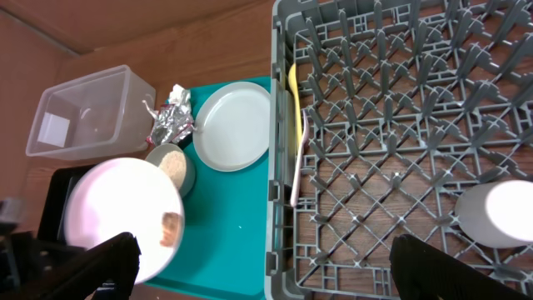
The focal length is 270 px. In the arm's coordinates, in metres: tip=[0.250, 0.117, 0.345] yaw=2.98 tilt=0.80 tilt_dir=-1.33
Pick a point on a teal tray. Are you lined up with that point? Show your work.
Teal tray: pixel (215, 269)
Spot straight below the gripper: (351, 235)
Gap right in the picture ≈ -0.239 m
Gap up in the picture ≈ -0.061 m
Picture right, in the arm's axes = (cos(yaw), sin(yaw)) = (cos(2.98), sin(2.98)) = (-0.987, 0.161)
Picture up, in the arm's axes = (-sin(yaw), cos(yaw)) = (-0.161, -0.987)
Move = gap right × picture right + gap up × picture up = -0.239 × (-0.987, 0.161) + (-0.061) × (-0.161, -0.987) = (0.246, 0.022) m
Target = tip + move = (0.250, 0.117) + (0.246, 0.022) = (0.496, 0.139) m
Length of the move = √(0.246² + 0.022²) = 0.247 m
Lined up (within 0.02 m)? 0.247 ≥ 0.02, so no
